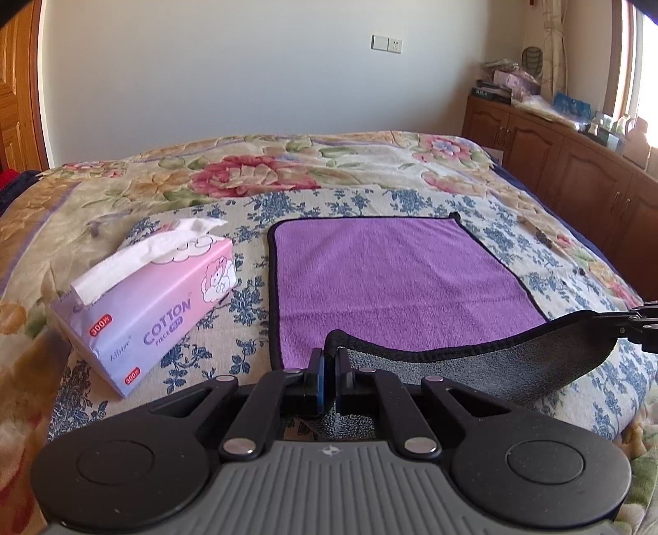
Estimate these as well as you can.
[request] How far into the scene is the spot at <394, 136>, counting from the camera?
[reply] 86.5 centimetres
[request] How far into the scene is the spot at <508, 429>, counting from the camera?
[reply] 6.0 centimetres
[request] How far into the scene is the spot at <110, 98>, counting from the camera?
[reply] 102.1 centimetres
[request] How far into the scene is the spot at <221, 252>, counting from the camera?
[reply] 24.7 centimetres
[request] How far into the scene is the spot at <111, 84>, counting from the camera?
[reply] 97.7 centimetres
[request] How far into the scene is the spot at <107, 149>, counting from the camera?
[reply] 118.5 centimetres
